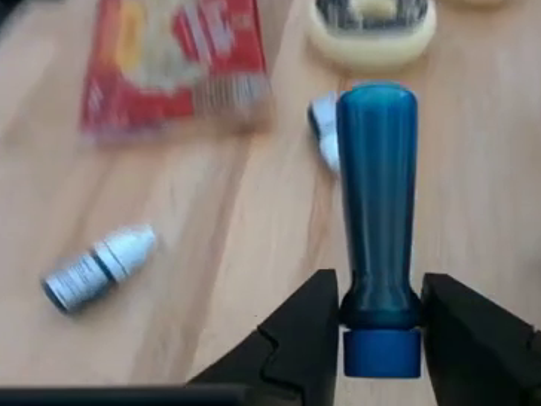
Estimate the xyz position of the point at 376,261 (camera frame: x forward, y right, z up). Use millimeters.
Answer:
(96, 22, -12)

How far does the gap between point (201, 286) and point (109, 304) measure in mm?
40

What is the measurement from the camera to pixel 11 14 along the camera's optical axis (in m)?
0.358

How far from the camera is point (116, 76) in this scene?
0.289 m

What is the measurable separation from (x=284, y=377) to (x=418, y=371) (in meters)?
0.044

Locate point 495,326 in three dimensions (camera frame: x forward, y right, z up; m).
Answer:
(0.072, 0.036, -0.020)

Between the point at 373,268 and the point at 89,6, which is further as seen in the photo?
the point at 89,6

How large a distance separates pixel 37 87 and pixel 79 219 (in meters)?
0.110

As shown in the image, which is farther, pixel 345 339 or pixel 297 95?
pixel 297 95

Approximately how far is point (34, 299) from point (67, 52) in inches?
6.90

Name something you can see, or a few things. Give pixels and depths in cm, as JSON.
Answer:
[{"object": "small dark-blue bottle", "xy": [376, 180], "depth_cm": 9.8}]

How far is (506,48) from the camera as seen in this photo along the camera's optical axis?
301 millimetres

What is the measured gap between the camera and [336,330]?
0.088 meters

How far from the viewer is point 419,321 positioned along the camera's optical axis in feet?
0.309

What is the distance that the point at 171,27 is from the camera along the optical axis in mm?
312

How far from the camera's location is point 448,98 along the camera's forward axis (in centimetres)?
27.8

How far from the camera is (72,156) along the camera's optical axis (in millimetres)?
274

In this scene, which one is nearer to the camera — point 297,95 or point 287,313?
point 287,313
